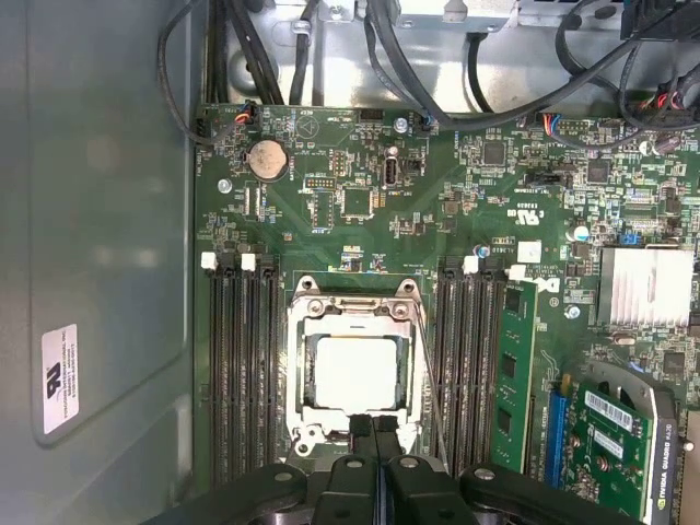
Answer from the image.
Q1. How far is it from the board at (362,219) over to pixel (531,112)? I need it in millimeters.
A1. Just about 105 mm.

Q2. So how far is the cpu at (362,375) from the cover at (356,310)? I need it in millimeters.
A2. Straight line: 36 mm.

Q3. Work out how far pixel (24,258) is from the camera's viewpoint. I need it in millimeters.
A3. It's 114 mm away.

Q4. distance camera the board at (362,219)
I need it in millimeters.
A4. Its depth is about 238 mm.

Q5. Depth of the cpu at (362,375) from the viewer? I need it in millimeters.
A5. 236 mm from the camera.

